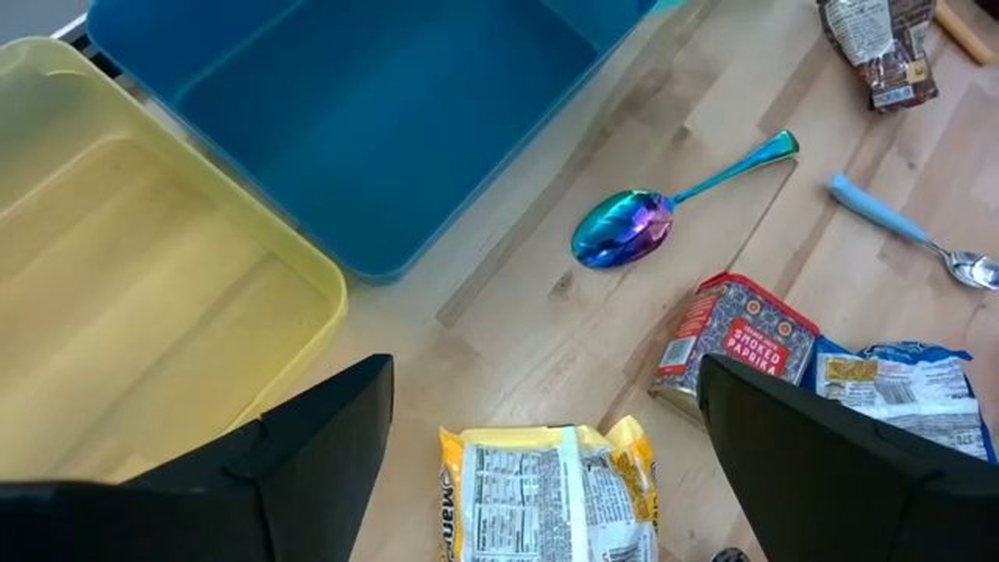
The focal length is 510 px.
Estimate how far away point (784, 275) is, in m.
0.350
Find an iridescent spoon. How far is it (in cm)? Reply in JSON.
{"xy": [622, 231], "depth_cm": 31.4}
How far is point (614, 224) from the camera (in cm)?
31.4
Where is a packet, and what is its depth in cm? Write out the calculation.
Position in the image: (550, 498)
Endpoints: (442, 489), (654, 489)
Size in pixels = 654 - 442 = 212 px
Physical size ≈ 11.1 cm
Depth = focal length · physical size / size in pixels = 510 · 11.1 / 212 = 26.7 cm
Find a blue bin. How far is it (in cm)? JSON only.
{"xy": [369, 102], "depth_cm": 31.6}
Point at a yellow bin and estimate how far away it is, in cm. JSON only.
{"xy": [175, 302], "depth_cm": 26.6}
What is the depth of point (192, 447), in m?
0.253
